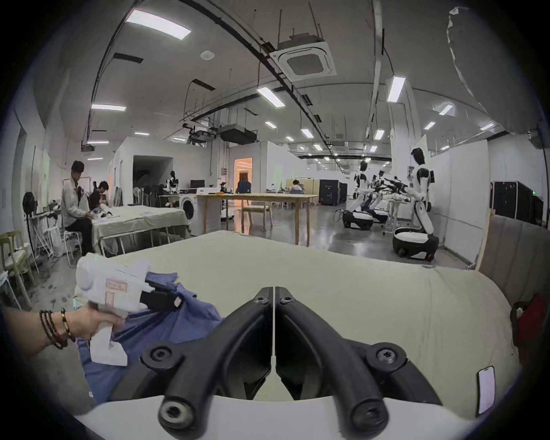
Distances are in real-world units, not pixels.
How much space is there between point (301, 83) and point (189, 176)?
6.32m

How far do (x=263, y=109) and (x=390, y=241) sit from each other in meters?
8.15

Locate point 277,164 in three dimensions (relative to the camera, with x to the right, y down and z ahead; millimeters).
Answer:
(103, -2714, 7627)

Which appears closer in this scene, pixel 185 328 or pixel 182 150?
pixel 185 328

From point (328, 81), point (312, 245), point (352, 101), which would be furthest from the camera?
point (352, 101)

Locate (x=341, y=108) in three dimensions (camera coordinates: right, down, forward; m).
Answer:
(3.243, -5.443, 6.321)

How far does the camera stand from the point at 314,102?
6.28 meters

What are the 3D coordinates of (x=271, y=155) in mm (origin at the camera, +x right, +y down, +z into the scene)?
(-168, -2996, 7167)

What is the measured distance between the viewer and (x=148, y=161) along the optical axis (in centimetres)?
570.7

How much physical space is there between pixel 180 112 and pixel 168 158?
106.38 inches

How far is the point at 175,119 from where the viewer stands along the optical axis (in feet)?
21.47

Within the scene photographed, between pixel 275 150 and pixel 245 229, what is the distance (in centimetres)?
533.9

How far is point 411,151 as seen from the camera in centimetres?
377.4

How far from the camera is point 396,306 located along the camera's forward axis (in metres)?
0.40

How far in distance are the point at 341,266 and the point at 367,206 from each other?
421.8 cm

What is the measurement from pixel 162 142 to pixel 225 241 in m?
7.15

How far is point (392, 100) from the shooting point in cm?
272.3

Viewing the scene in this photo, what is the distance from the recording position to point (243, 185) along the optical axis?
2.62 meters

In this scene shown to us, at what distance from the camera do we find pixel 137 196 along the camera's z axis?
4.87 meters

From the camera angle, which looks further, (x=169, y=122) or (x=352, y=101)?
(x=169, y=122)

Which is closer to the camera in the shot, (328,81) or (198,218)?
(198,218)

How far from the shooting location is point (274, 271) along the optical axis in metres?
0.69

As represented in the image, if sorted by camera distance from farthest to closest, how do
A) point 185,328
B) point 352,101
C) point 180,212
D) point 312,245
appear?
point 352,101, point 312,245, point 180,212, point 185,328
